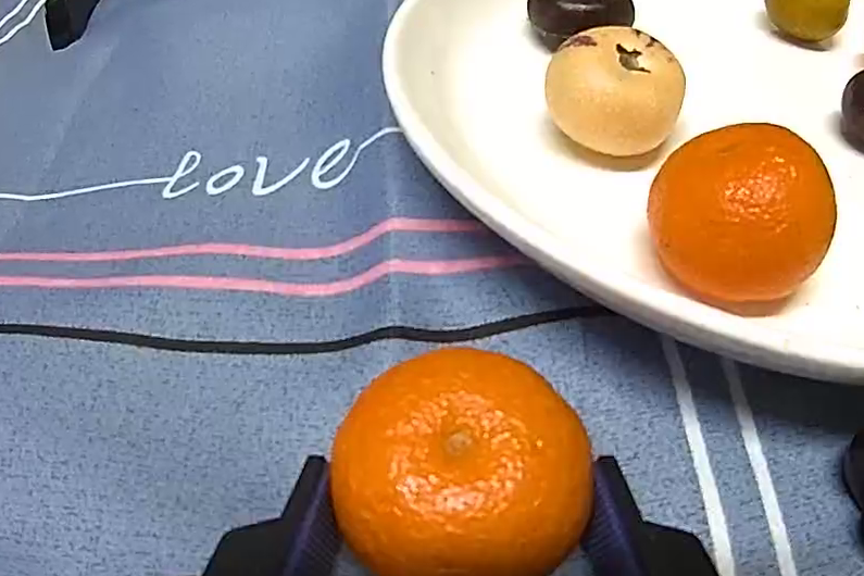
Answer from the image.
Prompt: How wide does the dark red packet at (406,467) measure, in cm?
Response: I can't spot any dark red packet.

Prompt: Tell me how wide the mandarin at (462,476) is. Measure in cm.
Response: Around 4.2 centimeters across.

